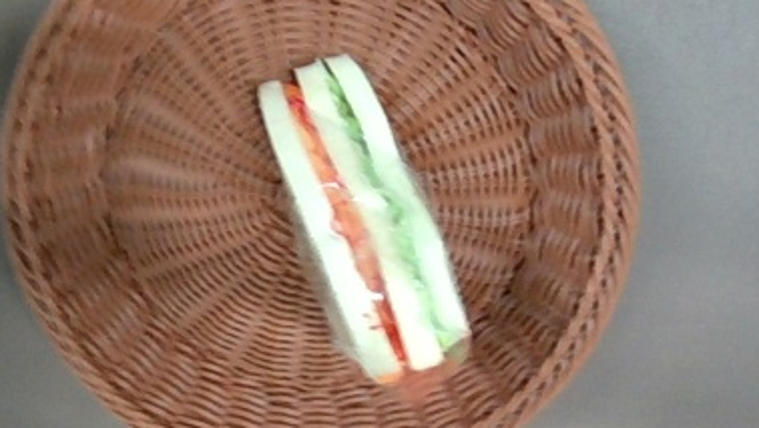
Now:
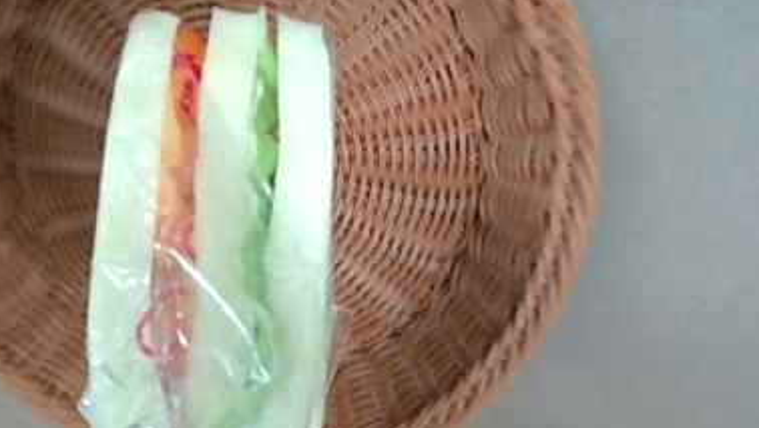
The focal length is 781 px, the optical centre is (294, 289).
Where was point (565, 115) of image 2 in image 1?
[573, 42]
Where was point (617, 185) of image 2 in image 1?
[643, 86]
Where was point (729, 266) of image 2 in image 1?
out of view
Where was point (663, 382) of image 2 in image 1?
out of view
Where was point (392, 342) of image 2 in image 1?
[507, 298]
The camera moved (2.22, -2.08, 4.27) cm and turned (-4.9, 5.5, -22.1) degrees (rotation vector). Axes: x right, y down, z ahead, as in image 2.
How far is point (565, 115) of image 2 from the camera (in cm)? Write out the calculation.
Match in image 1: (573, 42)
Lens distortion: small
Without the rotation = (573, 42) rotated by (4.9, -5.5, 22.1) degrees = (582, 87)
Shift in y = 87 − 115 = -28 px
Pixels from centre = 87 − 289 = -202 px
Depth = (focal length × move down − pixels from centre × move ahead) ÷ shift = (781 × (-2.08) − (-202) × 4.27) ÷ (-28) = (-1624.48 − (-862.54)) ÷ (-28) = -761.94 ÷ (-28) = 27.2 cm
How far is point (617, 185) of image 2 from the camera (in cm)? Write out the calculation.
Match in image 1: (643, 86)
Lens distortion: small
Without the rotation = (643, 86) rotated by (4.9, -5.5, 22.1) degrees = (625, 155)
Shift in y = 155 − 185 = -30 px
Pixels from centre = 155 − 289 = -134 px
Depth = (focal length × move down − pixels from centre × move ahead) ÷ shift = (781 × (-2.08) − (-134) × 4.27) ÷ (-30) = (-1624.48 − (-572.18)) ÷ (-30) = -1052.3 ÷ (-30) = 35.1 cm
